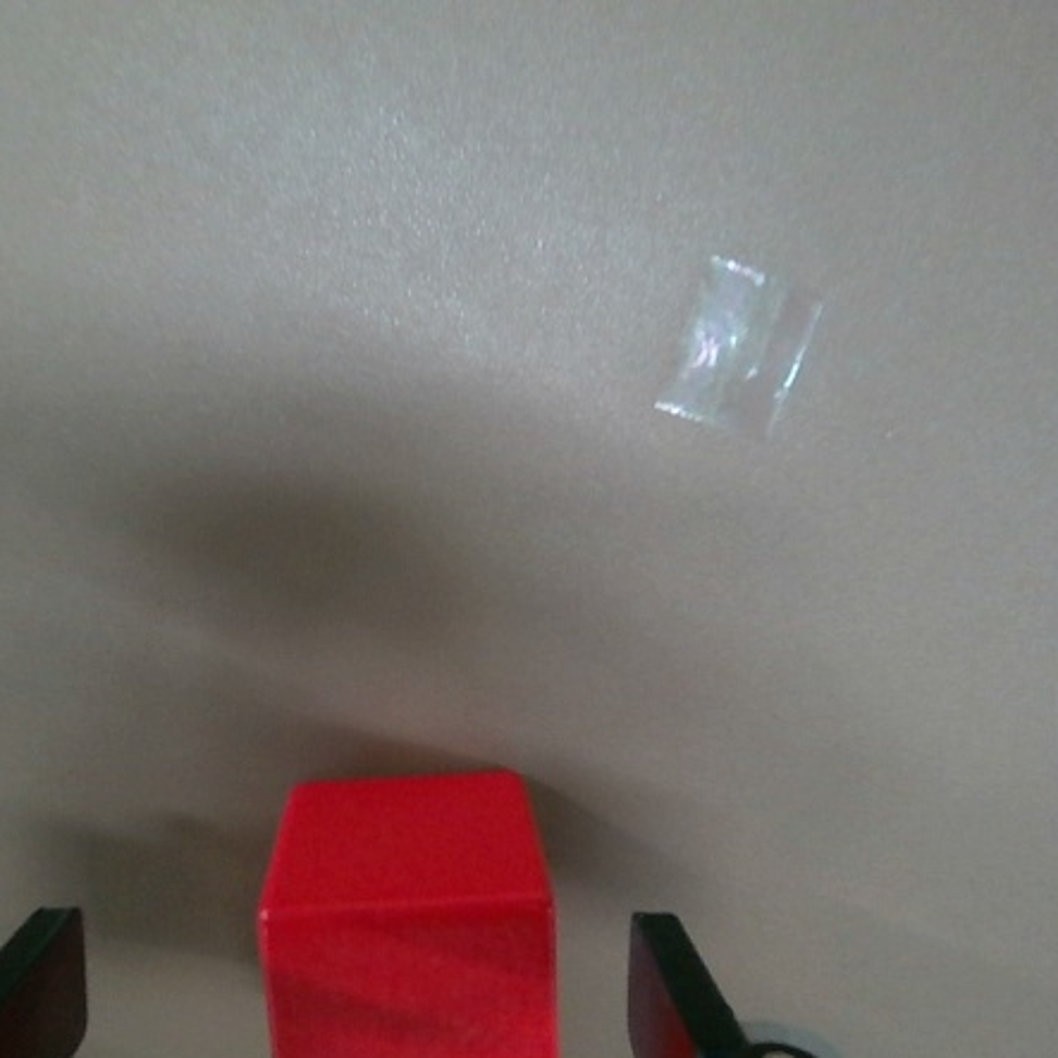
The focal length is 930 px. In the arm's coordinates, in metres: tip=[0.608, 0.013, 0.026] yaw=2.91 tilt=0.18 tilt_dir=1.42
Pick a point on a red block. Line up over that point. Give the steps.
Red block: pixel (407, 901)
Spot straight below the gripper: (360, 933)
Offset right in the image ≈ 0.009 m
Offset up in the image ≈ 0.023 m
Image right, in the arm's axes = (cos(yaw), sin(yaw)) = (cos(2.91), sin(2.91)) = (-0.973, 0.230)
Image up, in the arm's axes = (-sin(yaw), cos(yaw)) = (-0.230, -0.973)
Move = offset right · image right + offset up · image up = 0.009 · (-0.973, 0.230) + 0.023 · (-0.230, -0.973) = (-0.014, -0.020) m
Target = tip + move = (0.608, 0.013) + (-0.014, -0.020) = (0.594, -0.007) m
Distance to move = √((-0.014)² + (-0.020)²) = 0.024 m
Already lined up (within 0.02 m)? 0.024 ≥ 0.02, so no
